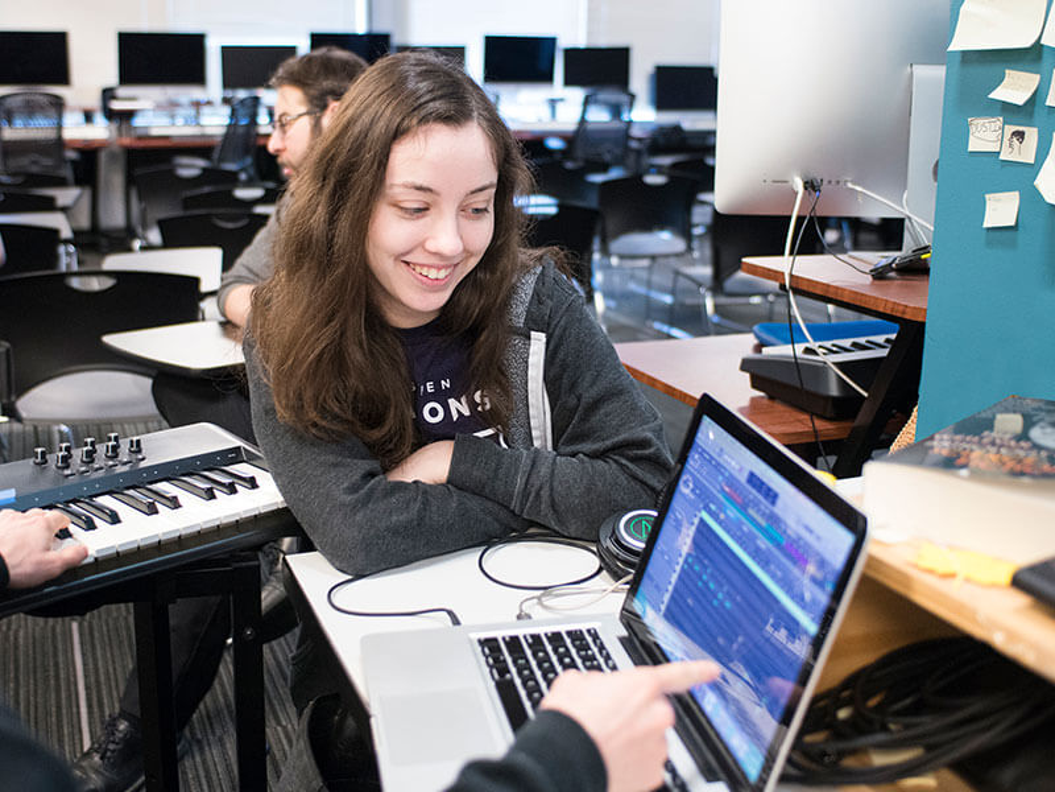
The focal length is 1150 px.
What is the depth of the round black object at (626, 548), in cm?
137.0
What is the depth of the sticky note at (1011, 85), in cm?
146.2
